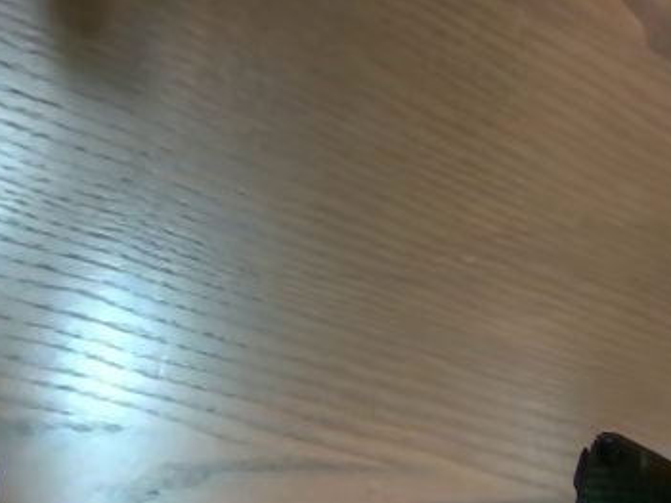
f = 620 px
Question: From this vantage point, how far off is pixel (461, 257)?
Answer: Somewhere near 21.6 cm.

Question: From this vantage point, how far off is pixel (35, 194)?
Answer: Somewhere near 16.4 cm.

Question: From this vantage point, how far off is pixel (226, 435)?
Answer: Somewhere near 22.7 cm.

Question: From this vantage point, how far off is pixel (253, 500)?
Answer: Somewhere near 24.9 cm.

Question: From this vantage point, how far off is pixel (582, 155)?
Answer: Somewhere near 20.9 cm.

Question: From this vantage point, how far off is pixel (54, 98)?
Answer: Somewhere near 15.4 cm.

